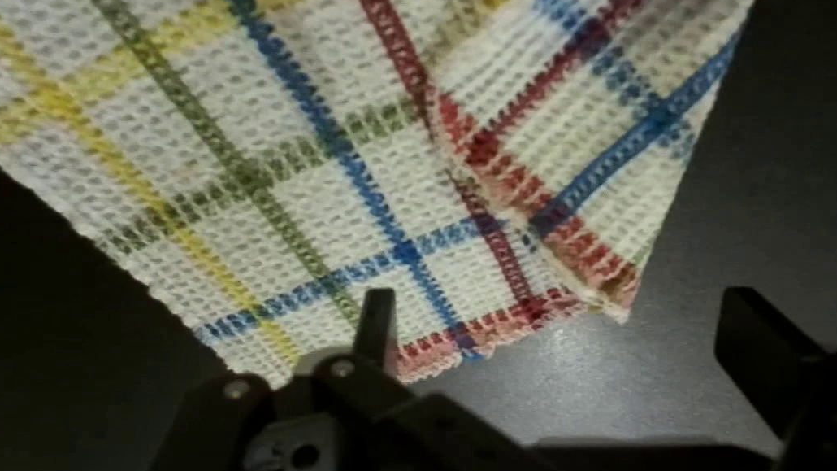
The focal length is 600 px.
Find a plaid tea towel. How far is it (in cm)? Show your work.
Location: (292, 167)
Endpoints: (6, 173), (683, 173)
Span in the image = 683 - 6 = 677 px
Actual span ≈ 18.9 cm
Distance from the camera = focal length × actual span / span in the image = 600 × 18.9 / 677 = 16.8 cm
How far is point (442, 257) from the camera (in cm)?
19.0
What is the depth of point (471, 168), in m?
0.17
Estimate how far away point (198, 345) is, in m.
0.21
